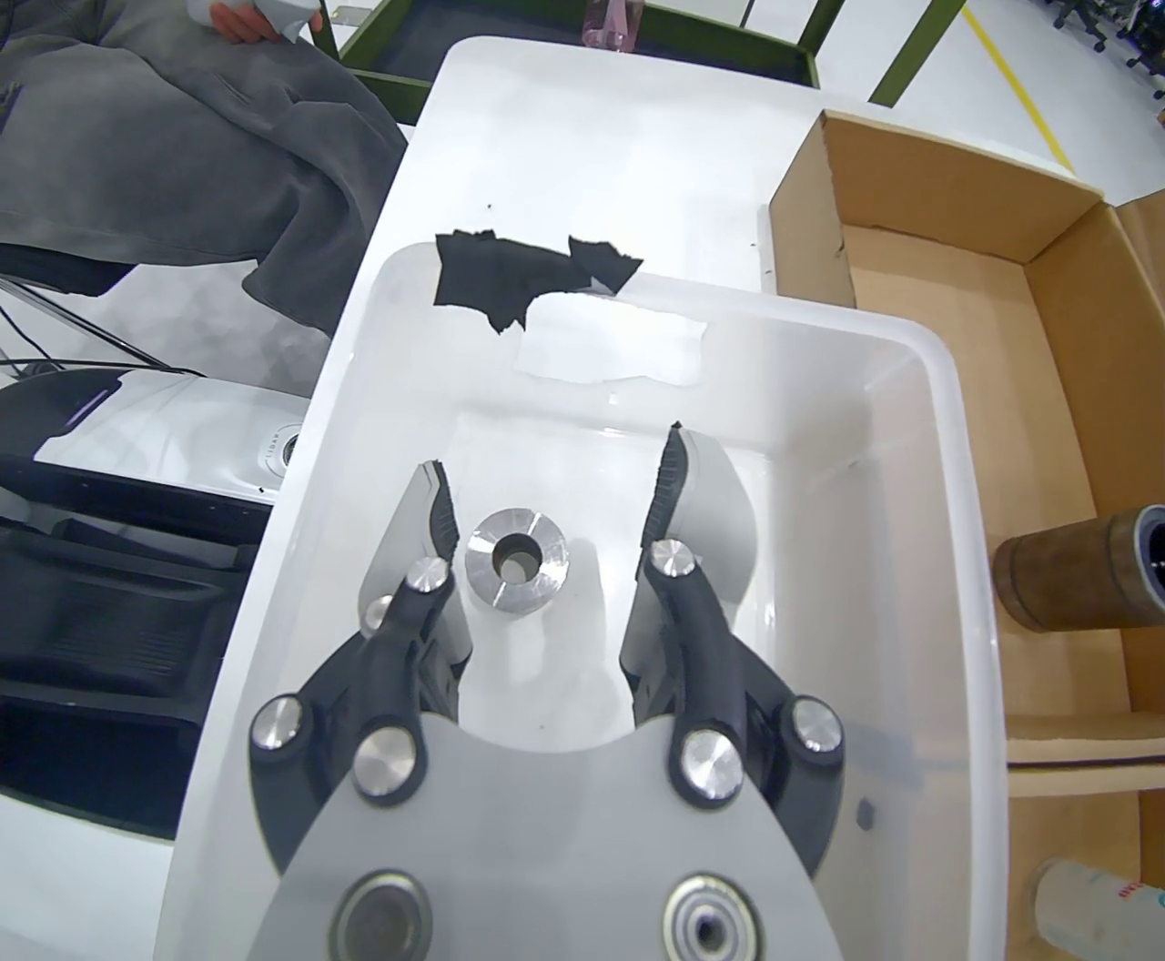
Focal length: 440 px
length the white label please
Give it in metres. 0.071
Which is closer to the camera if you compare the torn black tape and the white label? torn black tape
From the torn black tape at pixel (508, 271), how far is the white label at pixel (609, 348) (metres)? 0.050
